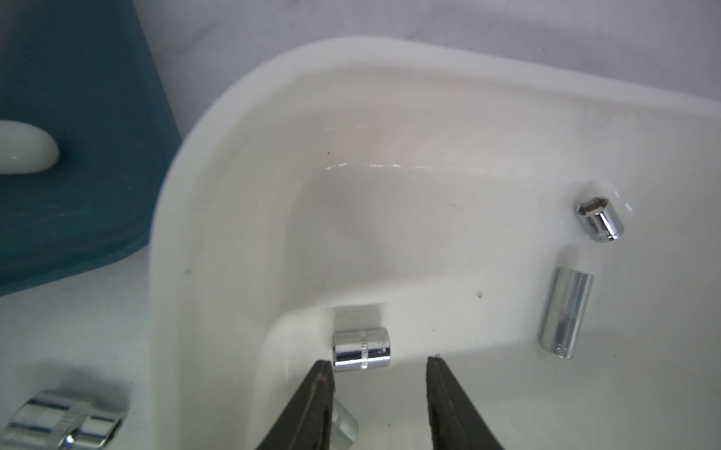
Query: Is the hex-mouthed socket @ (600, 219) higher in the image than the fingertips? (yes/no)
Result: Yes.
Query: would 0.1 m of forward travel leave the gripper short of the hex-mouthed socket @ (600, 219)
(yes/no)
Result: no
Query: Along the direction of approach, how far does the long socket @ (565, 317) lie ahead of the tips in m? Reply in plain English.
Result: About 0.045 m, forward only.
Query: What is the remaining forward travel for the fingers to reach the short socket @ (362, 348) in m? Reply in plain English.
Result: Looks like 0.020 m.
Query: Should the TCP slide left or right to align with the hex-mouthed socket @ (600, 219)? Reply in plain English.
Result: Right!
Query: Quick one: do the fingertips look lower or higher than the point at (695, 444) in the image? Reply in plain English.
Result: In the image, the fingertips appear higher than the point at (695, 444).
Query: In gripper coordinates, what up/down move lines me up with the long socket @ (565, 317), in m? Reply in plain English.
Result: Shift 0.022 m down.
